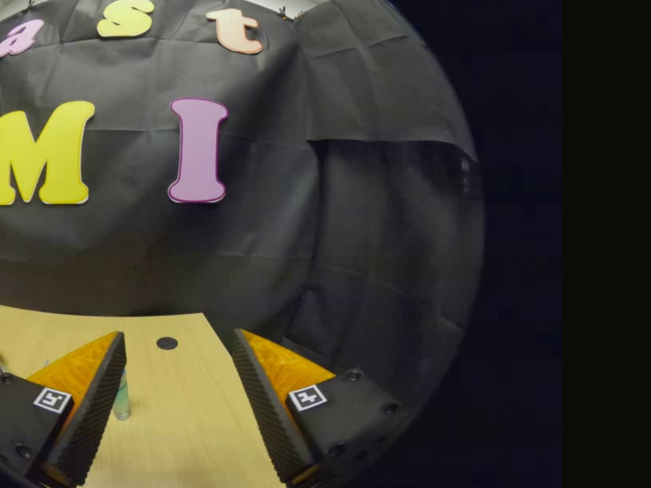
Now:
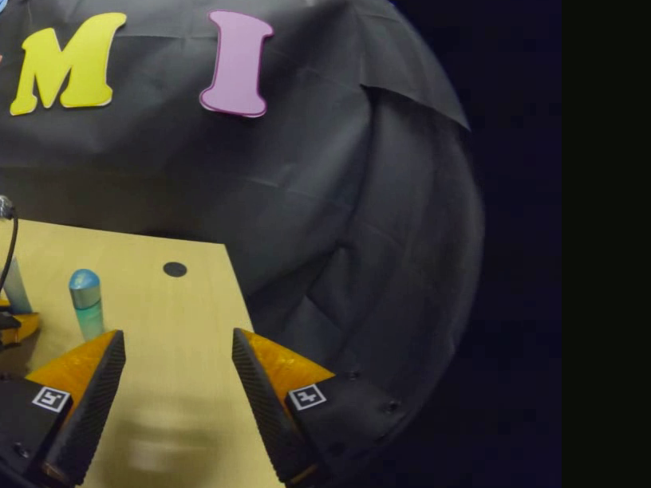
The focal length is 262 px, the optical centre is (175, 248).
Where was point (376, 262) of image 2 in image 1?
[344, 300]
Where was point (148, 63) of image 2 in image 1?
[119, 160]
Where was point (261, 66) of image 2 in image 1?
[218, 152]
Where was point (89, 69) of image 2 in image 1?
[64, 165]
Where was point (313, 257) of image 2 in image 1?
[287, 308]
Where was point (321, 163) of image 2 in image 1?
[280, 227]
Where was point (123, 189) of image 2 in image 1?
[107, 277]
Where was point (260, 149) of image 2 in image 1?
[224, 225]
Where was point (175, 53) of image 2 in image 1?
[142, 147]
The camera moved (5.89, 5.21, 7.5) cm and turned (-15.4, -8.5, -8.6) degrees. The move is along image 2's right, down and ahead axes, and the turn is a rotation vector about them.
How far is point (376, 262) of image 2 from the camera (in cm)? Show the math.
In image 1: (344, 300)
Lens distortion: too large to triangulate
Estimated depth ≈ 60.3 cm
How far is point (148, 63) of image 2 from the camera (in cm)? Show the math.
In image 1: (119, 160)
Lens distortion: too large to triangulate
Estimated depth ≈ 49.6 cm
